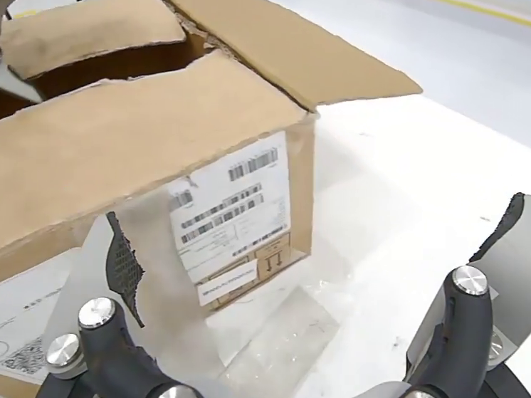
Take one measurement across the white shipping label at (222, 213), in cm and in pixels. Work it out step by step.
Physical size ≈ 7.8 cm
Edge pixels: (174, 238), (288, 181)
Size in the image = √((288 − 174)² + (238 − 181)²) = 127 px
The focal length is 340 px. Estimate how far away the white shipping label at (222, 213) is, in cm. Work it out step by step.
Distance = focal length × physical size ÷ size in the image = 340 × 7.8 ÷ 127 = 20.9 cm
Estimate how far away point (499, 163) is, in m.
0.405
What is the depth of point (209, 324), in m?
0.277
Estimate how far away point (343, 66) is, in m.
0.257
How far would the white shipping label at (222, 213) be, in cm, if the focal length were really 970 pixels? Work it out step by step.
Distance = focal length × physical size ÷ size in the image = 970 × 7.8 ÷ 127 = 59.6 cm
